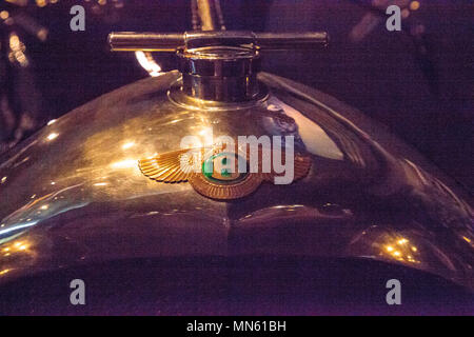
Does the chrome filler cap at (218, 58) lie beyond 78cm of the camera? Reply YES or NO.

NO

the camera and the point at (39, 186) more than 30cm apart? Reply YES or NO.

YES

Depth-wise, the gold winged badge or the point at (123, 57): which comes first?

the gold winged badge

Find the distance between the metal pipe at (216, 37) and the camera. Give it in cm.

approximately 44.3cm

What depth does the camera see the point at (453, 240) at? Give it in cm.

approximately 42.2cm

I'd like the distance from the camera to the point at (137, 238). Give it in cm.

approximately 40.4cm

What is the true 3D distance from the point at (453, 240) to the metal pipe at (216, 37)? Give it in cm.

approximately 19.8cm

